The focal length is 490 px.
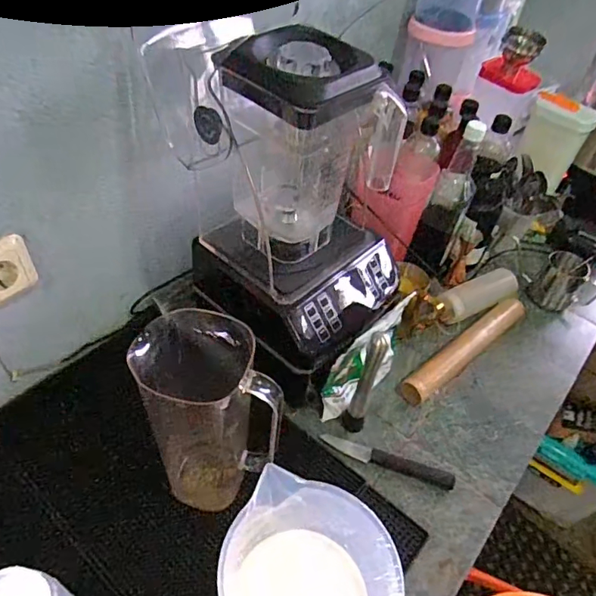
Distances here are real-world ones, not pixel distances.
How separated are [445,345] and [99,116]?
637 millimetres

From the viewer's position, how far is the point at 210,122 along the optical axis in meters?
0.52

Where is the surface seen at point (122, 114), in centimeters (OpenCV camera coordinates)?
(-21.8, -22.7, 61.1)

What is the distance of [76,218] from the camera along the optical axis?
0.65 metres

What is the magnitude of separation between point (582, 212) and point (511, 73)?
1.114 feet

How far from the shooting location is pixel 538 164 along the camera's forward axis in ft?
3.63

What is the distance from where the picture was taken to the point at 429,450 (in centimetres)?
72.4

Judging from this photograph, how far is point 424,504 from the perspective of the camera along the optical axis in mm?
663

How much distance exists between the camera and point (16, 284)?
1.976 ft

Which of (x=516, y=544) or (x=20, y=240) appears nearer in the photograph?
(x=20, y=240)

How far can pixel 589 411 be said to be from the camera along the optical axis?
53.57 inches

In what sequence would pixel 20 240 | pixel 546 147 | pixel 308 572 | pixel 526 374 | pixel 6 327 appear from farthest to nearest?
pixel 546 147
pixel 526 374
pixel 6 327
pixel 20 240
pixel 308 572

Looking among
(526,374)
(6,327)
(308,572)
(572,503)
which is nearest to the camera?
(308,572)

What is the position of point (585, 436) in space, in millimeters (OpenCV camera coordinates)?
(808, 390, 1386)

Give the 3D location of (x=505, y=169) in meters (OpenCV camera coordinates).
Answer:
(0.416, -0.257, 0.988)

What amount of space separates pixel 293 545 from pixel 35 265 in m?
0.46

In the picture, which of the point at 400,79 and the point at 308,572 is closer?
the point at 308,572

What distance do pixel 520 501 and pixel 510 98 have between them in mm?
1264

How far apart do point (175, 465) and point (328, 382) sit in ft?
0.76

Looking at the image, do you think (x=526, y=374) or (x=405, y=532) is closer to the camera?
(x=405, y=532)

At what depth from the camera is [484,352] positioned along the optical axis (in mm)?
842

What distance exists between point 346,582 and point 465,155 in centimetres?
66.0

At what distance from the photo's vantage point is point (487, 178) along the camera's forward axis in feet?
3.17
